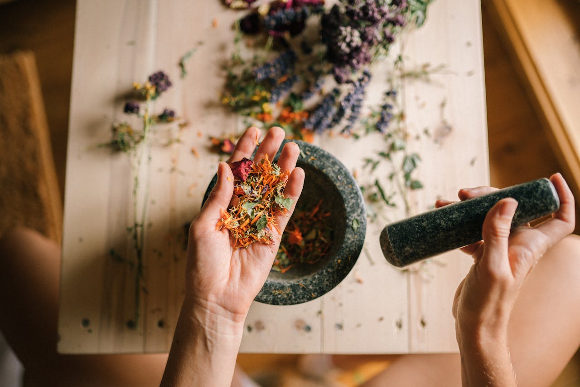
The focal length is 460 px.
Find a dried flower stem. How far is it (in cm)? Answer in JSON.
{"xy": [142, 215], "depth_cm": 49.8}
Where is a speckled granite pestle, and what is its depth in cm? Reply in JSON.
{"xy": [461, 222], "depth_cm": 40.0}
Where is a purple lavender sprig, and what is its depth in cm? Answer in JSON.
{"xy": [356, 100], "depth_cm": 48.5}
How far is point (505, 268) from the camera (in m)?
0.359
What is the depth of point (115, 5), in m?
0.513
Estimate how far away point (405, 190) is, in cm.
49.6
